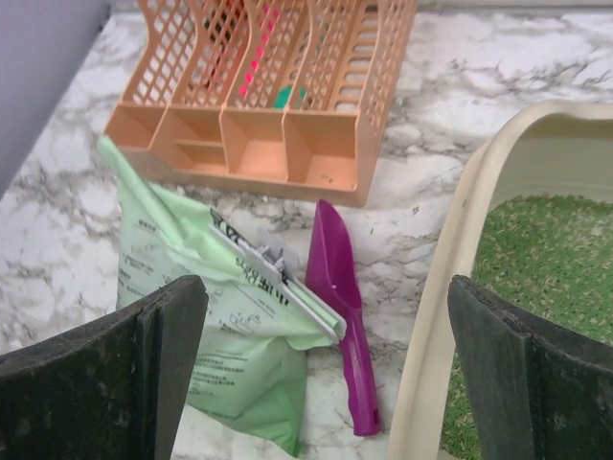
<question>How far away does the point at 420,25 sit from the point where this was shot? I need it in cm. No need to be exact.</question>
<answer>54</answer>
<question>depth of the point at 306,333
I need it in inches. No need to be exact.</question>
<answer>13</answer>
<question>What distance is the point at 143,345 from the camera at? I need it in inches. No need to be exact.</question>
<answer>4</answer>
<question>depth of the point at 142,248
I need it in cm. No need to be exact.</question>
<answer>40</answer>
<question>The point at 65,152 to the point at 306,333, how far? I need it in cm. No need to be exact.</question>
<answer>56</answer>
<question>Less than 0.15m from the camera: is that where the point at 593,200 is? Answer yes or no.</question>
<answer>no</answer>
